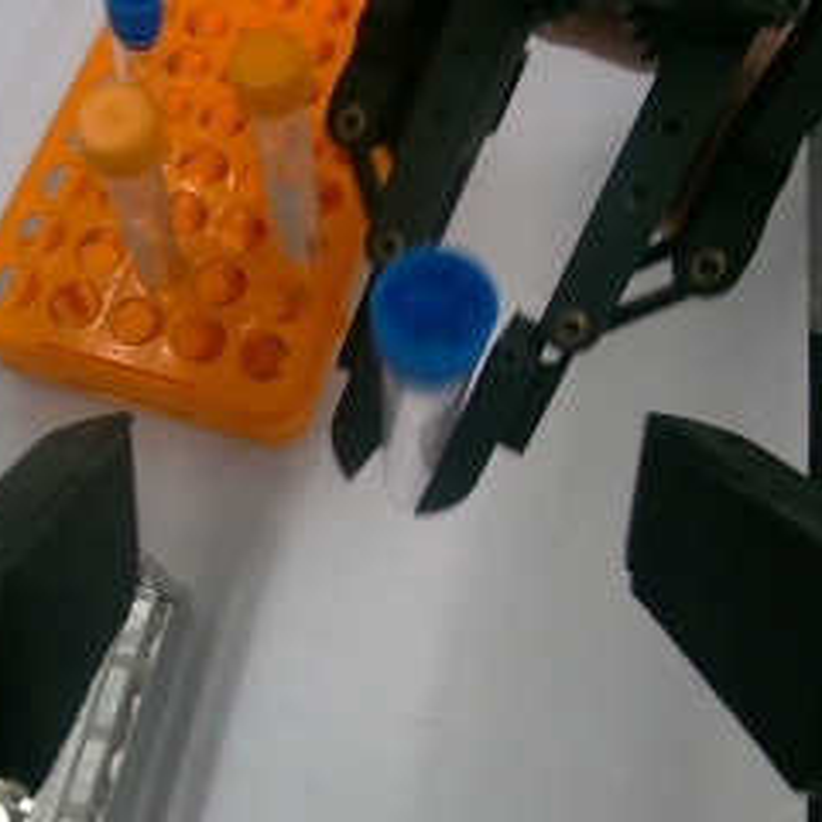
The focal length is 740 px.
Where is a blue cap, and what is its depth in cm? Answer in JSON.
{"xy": [433, 299], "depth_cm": 9.7}
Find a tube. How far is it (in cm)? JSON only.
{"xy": [272, 63], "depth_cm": 18.3}
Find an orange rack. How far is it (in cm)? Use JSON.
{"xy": [203, 351], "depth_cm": 25.3}
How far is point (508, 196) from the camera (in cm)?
33.0
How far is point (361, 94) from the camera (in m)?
0.125
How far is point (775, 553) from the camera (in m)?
0.073
